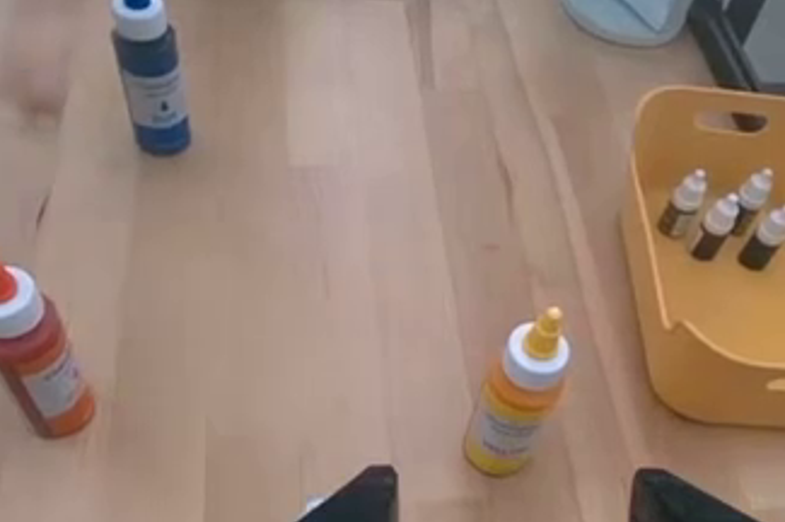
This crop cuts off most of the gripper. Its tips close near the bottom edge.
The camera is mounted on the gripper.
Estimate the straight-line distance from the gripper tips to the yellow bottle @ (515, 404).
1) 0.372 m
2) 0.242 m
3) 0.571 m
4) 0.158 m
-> 2)
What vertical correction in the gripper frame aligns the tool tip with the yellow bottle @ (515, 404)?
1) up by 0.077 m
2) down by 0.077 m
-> 2)
